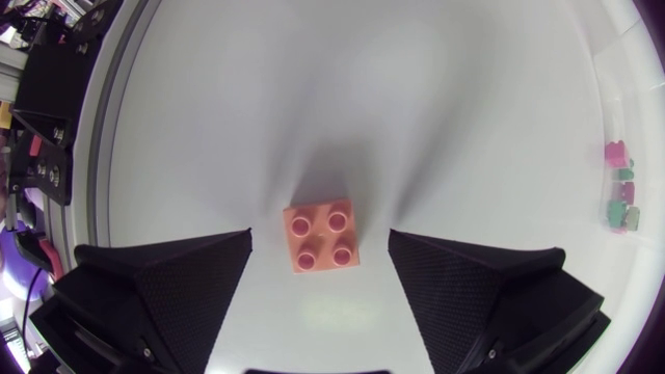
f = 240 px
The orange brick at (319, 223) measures 3.1cm across.
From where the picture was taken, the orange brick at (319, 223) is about 10.4cm away.
